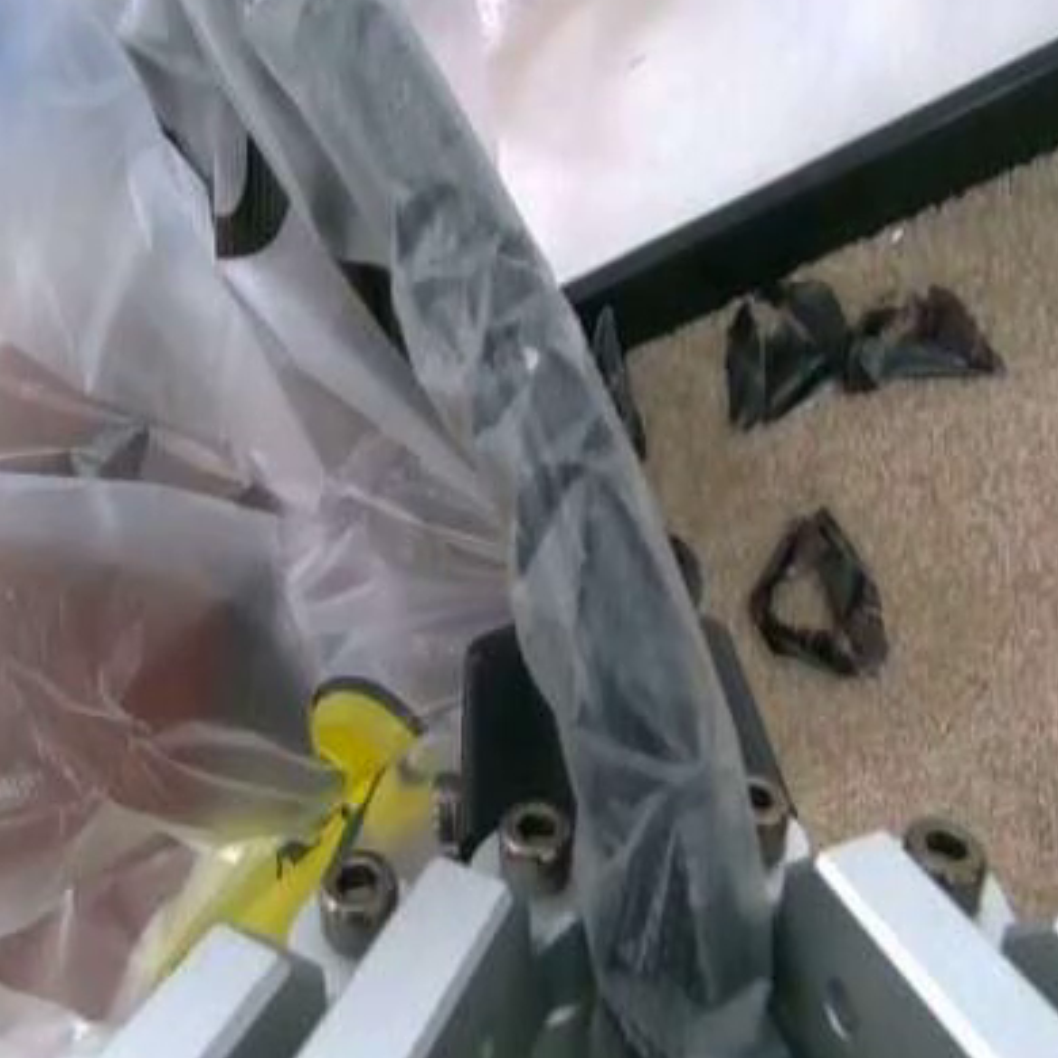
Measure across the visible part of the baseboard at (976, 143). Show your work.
Physical size ≈ 4.5 cm
Edges: (953, 92), (993, 178)
Size in the image = √((993 - 953)² + (178 - 92)²) = 95 px
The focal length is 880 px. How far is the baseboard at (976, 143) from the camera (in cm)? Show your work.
Distance = focal length × physical size / size in the image = 880 × 4.5 / 95 = 41.7 cm
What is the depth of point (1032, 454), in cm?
40.0
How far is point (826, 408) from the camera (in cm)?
44.7
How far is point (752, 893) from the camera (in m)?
0.090
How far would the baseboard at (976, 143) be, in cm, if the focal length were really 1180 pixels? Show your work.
Distance = focal length × physical size / size in the image = 1180 × 4.5 / 95 = 55.9 cm
